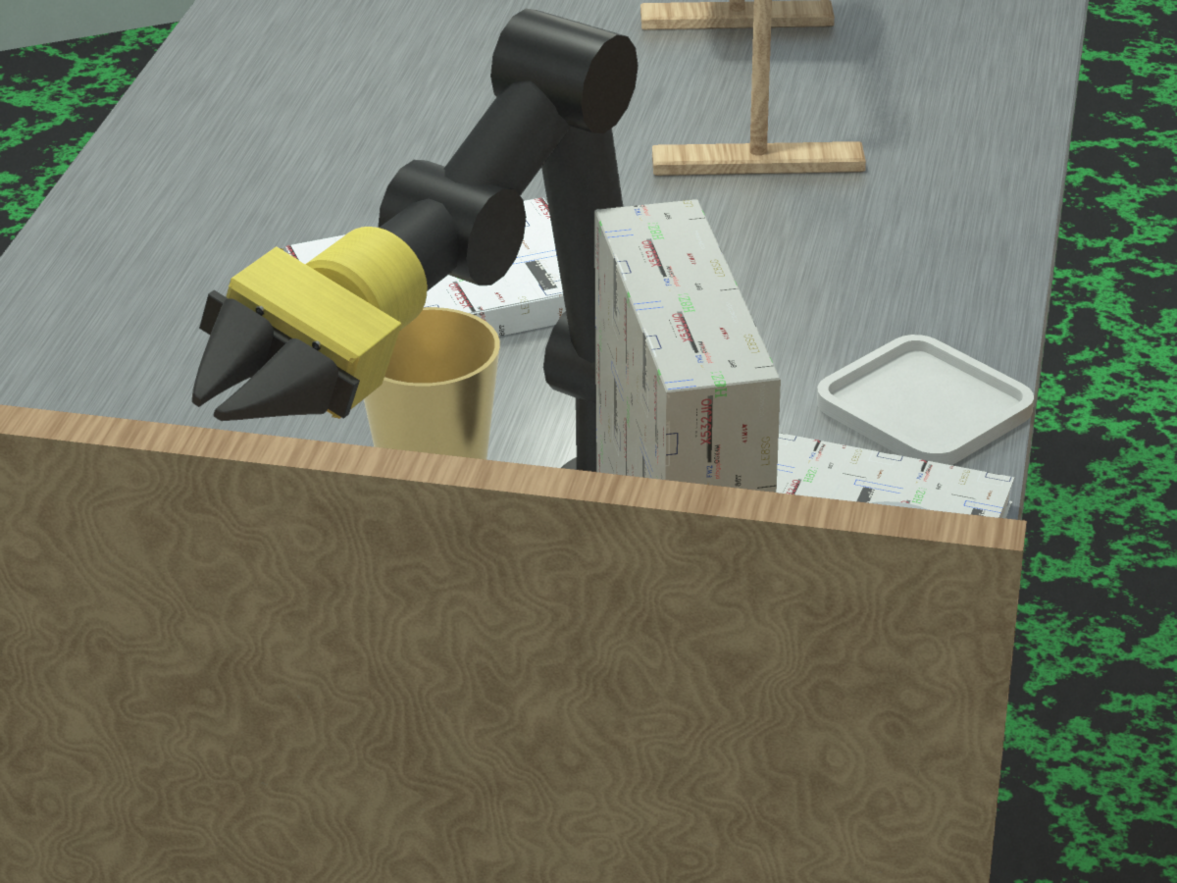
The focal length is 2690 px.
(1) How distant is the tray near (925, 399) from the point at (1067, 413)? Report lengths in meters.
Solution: 1.52 m
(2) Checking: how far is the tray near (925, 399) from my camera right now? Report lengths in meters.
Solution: 1.77 m
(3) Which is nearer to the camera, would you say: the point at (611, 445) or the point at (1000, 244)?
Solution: the point at (611, 445)
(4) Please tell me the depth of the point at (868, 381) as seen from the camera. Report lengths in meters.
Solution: 1.79 m
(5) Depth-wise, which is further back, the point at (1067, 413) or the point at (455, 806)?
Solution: the point at (1067, 413)
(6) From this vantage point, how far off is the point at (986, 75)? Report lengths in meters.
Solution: 2.16 m
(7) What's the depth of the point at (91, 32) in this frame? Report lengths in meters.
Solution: 4.12 m
